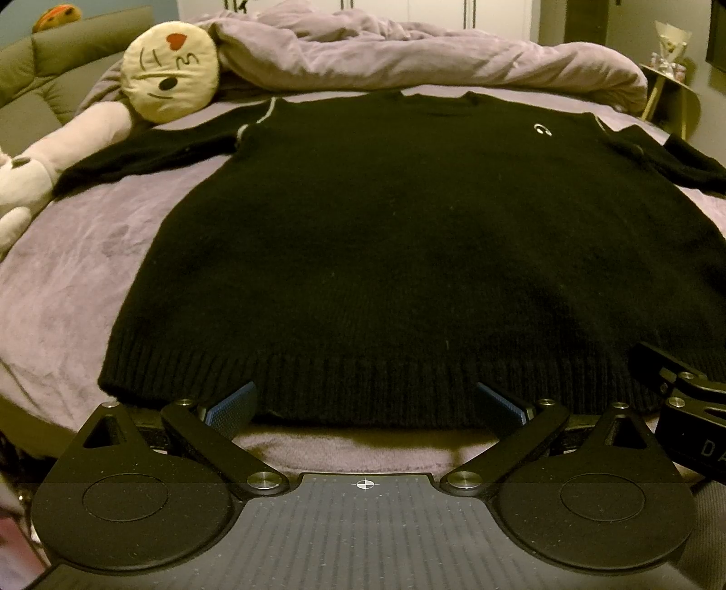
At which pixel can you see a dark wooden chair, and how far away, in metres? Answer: I can't tell, because I don't see any dark wooden chair.
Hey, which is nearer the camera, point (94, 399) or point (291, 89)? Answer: point (94, 399)
